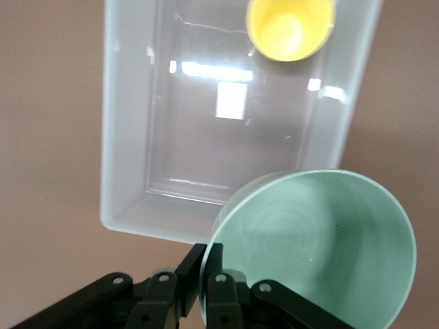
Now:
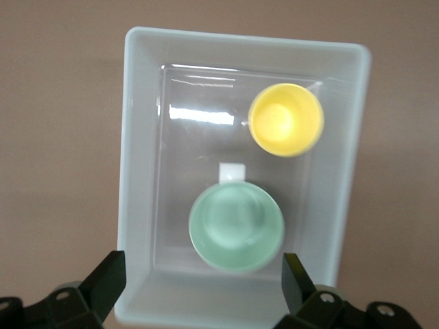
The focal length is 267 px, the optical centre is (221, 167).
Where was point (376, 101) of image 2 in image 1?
[406, 12]
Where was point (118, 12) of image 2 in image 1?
out of view
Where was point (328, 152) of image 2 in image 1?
[339, 67]
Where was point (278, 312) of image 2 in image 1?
hidden
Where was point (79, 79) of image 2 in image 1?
out of view
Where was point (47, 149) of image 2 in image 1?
[39, 60]
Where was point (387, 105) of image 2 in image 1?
[418, 18]
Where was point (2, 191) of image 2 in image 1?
out of view
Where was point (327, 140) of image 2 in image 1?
[339, 53]
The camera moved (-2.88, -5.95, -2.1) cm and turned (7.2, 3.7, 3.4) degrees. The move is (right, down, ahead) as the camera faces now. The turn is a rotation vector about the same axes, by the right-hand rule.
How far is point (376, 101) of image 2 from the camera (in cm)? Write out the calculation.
Match in image 1: (406, 12)
Lens distortion: small
Corrected for the turn = (406, 12) rotated by (-7.2, -3.7, -3.4) degrees = (364, 50)
Parallax in y = 50 − 101 = -51 px
Pixels from centre = 50 − 167 = -117 px
Depth = (focal length × move down − pixels from centre × move ahead) / parallax = (267 × (-5.95) − (-117) × (-2.1)) / (-51) = (-1588.65 − 245.7) / (-51) = -1834.35 / (-51) = 36.0 cm
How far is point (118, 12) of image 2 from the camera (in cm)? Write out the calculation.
Match in image 1: out of view, so can't triangulate
Depth by eye ≈ 35.7 cm
